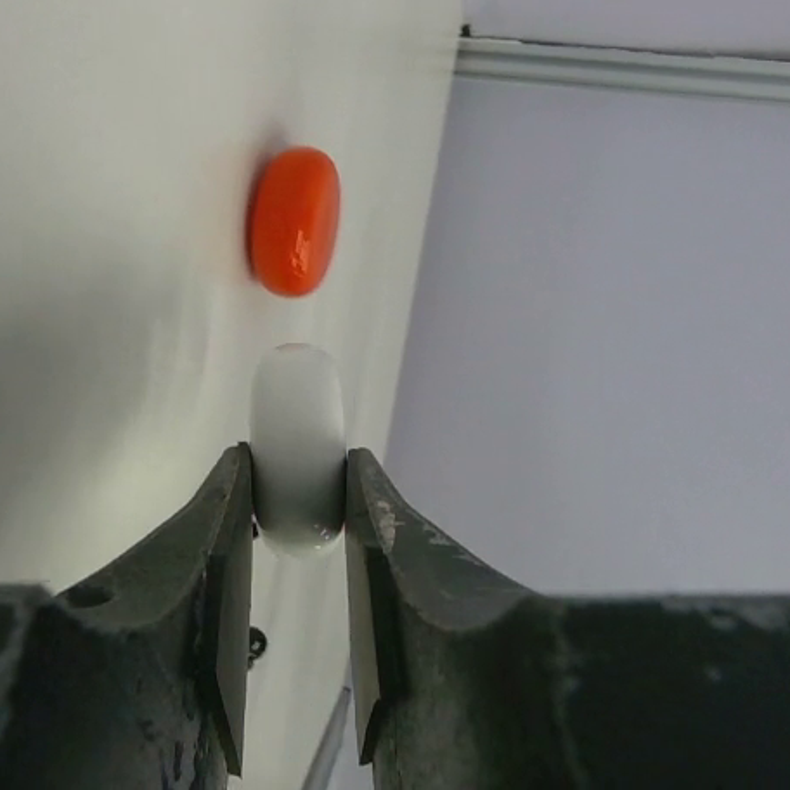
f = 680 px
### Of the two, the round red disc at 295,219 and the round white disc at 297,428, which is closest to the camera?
round white disc

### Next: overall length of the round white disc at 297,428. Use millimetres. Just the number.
43

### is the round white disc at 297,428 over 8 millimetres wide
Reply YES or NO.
YES

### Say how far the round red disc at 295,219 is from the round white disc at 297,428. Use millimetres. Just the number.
92

